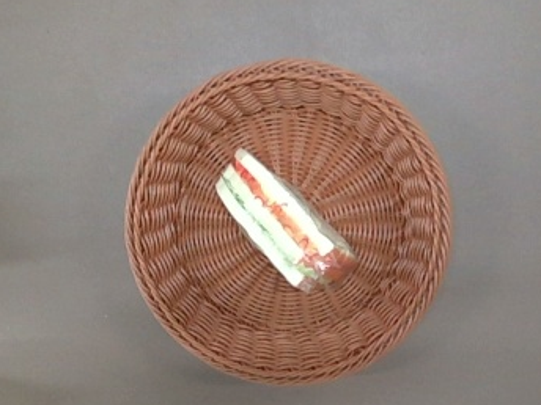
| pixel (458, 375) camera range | 60 cm |
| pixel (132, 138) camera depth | 60 cm |
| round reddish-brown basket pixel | (178, 280) |
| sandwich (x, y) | (279, 218) |
